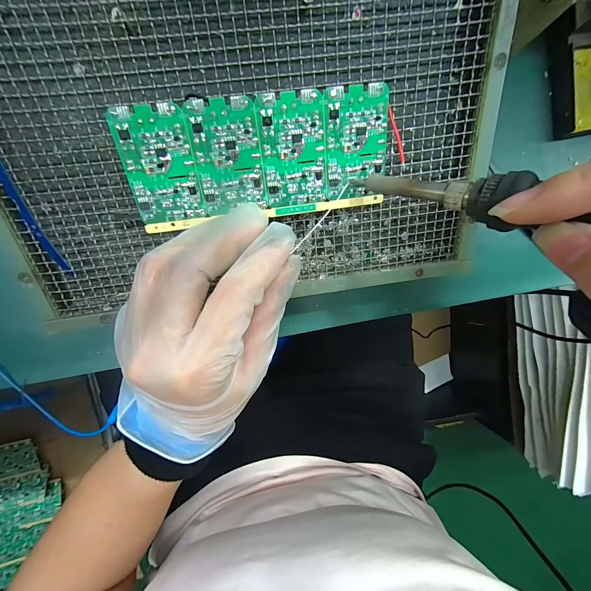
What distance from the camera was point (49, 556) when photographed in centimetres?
20.6

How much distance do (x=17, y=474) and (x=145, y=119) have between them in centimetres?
68.7

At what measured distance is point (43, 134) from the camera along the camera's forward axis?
0.472 ft

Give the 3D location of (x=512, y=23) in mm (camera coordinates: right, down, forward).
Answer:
(113, -142, 145)

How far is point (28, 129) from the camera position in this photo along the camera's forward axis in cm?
14.2

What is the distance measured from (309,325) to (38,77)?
21.2 centimetres

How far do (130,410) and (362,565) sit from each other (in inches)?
6.81

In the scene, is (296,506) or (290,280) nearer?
(290,280)

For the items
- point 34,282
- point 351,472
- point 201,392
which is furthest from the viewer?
point 351,472

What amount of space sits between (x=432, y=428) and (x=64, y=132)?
1.178 meters

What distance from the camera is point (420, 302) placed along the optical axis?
233 millimetres

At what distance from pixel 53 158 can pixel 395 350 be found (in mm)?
437

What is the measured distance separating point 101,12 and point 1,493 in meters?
0.742

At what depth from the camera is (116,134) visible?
13.2 centimetres

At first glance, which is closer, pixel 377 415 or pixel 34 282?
pixel 34 282

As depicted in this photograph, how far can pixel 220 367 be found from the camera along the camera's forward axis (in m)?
0.125

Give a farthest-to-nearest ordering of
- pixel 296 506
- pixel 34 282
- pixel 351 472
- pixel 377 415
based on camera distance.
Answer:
pixel 377 415 → pixel 351 472 → pixel 296 506 → pixel 34 282

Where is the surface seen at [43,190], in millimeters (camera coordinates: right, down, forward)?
(-141, -59, 154)

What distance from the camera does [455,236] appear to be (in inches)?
7.87

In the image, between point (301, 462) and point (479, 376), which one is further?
point (479, 376)

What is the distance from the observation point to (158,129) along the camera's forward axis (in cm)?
13.5

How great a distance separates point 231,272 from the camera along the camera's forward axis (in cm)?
13.0

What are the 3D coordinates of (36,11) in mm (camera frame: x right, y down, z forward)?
(-116, -127, 124)
